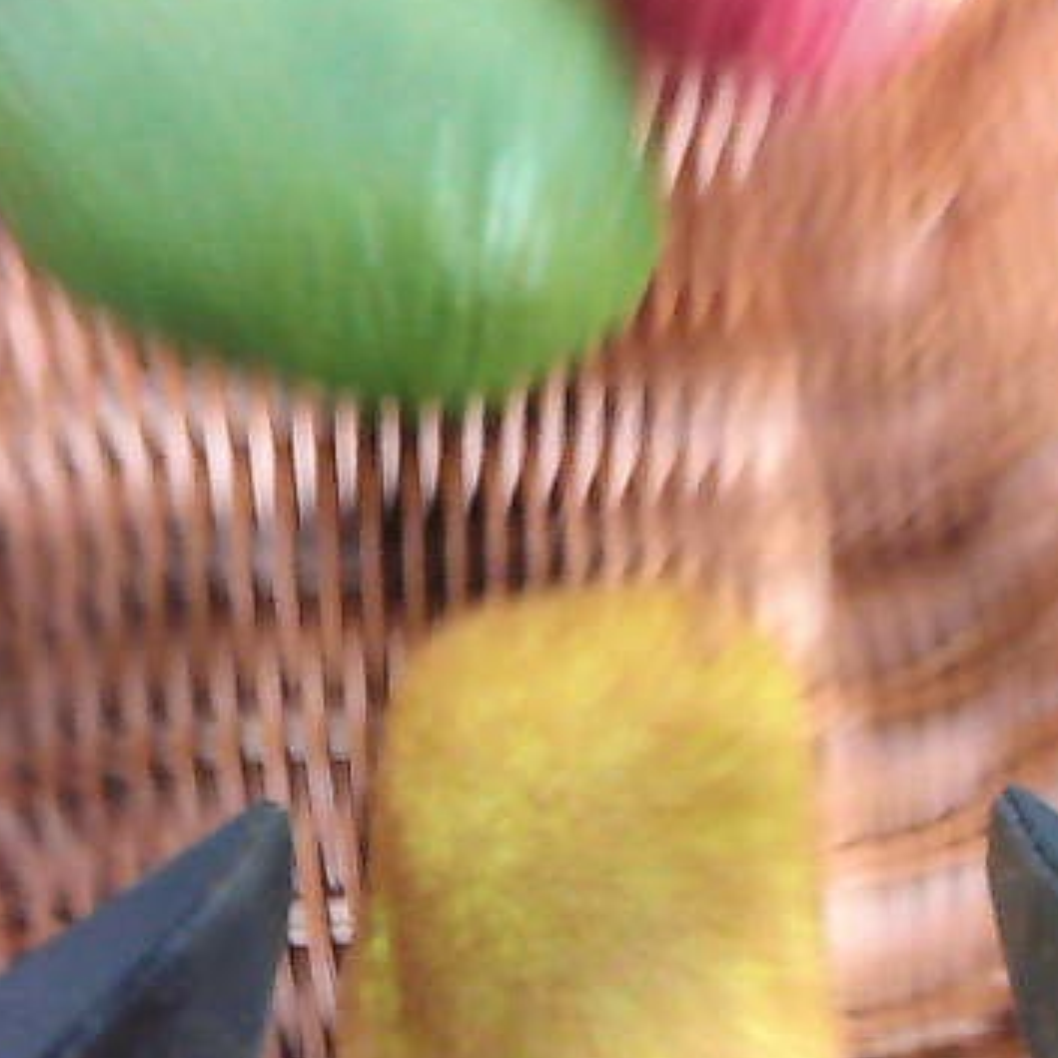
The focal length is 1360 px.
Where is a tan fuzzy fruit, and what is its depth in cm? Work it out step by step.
Location: (597, 915)
Edge pixels: (367, 903), (822, 903)
Apparent size = 822 − 367 = 455 px
Actual size ≈ 5.0 cm
Depth = focal length × actual size / apparent size = 1360 × 5.0 / 455 = 14.9 cm
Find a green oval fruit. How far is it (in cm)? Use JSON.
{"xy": [295, 118], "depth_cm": 13.8}
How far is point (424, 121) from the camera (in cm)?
13.9
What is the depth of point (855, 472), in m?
0.195
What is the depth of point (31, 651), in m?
0.173
